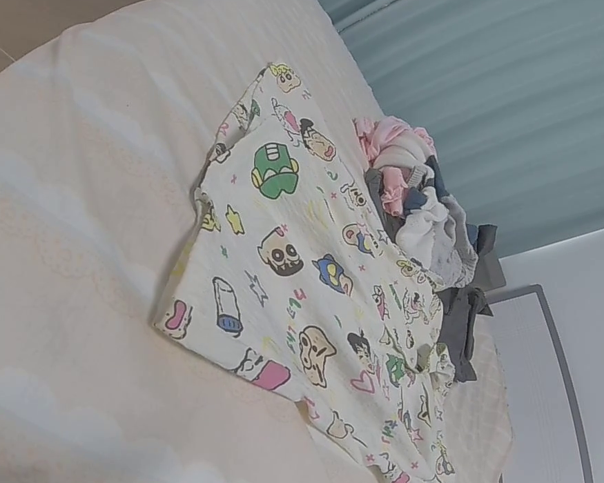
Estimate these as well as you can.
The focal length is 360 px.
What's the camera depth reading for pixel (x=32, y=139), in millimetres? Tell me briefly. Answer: In this image, the depth of pixel (x=32, y=139) is roughly 145 mm.
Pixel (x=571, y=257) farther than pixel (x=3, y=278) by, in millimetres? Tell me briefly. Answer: Depth-wise, pixel (x=571, y=257) exceeds pixel (x=3, y=278) by 1832 mm.
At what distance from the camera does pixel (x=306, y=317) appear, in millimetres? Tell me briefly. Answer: Looking through the camera, pixel (x=306, y=317) is about 286 mm away.
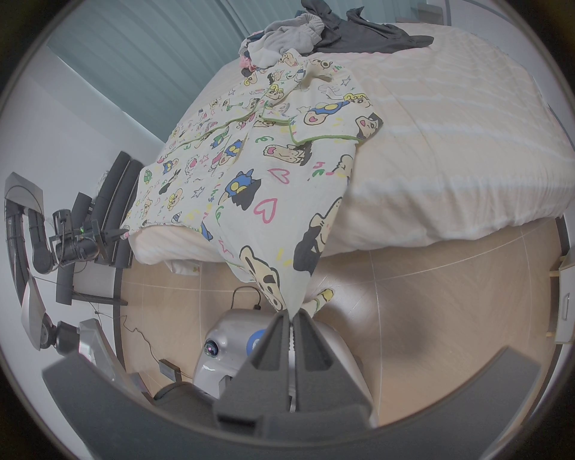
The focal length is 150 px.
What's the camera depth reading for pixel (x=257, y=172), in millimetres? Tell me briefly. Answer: In this image, the depth of pixel (x=257, y=172) is roughly 137 mm.
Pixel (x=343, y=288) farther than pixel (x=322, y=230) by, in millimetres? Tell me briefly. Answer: Depth-wise, pixel (x=343, y=288) exceeds pixel (x=322, y=230) by 404 mm.
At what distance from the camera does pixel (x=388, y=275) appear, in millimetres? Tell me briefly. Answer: Looking through the camera, pixel (x=388, y=275) is about 458 mm away.
